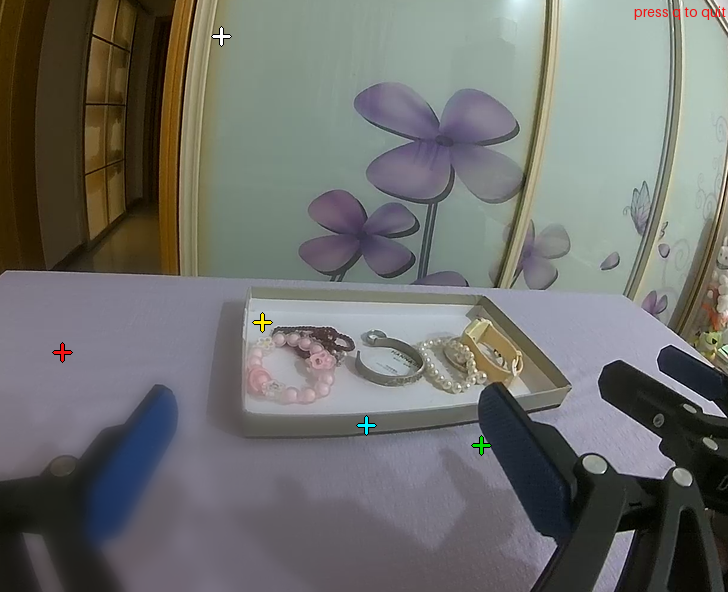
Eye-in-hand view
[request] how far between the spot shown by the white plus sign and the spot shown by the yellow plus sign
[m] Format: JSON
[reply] {"value_m": 0.585}
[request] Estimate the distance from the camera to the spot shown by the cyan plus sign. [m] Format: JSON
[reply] {"value_m": 0.249}
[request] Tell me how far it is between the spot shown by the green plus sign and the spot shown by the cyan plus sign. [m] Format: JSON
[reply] {"value_m": 0.096}
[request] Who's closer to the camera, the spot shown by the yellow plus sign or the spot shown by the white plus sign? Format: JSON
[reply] {"value": "spot shown by the yellow plus sign"}
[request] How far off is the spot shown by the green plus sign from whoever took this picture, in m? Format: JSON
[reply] {"value_m": 0.263}
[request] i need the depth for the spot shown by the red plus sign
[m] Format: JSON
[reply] {"value_m": 0.252}
